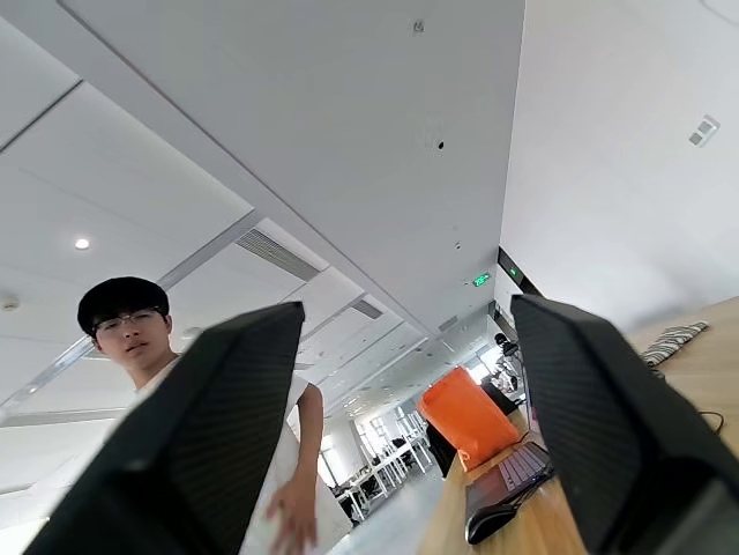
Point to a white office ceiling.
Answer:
[288, 140]

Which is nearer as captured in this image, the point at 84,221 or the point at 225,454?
the point at 225,454

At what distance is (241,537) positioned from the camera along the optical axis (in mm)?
68

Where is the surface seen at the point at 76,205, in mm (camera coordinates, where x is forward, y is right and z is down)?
(1407, -1237, -366)

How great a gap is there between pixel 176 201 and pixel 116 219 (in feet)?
0.82

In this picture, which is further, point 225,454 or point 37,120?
point 37,120

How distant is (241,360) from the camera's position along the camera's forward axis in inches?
2.72

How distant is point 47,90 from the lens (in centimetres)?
110.9

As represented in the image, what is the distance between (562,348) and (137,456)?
0.250 ft

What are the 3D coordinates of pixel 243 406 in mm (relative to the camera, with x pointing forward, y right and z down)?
(69, -28, 22)

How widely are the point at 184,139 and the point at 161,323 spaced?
0.69m

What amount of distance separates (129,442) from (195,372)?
0.047 ft

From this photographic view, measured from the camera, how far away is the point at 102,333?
3.329ft

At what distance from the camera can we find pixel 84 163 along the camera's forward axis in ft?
4.31

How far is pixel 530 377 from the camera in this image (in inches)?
3.51

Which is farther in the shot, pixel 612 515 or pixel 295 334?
pixel 295 334

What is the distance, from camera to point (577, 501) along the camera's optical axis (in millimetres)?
69

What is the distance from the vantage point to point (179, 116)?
1228 mm
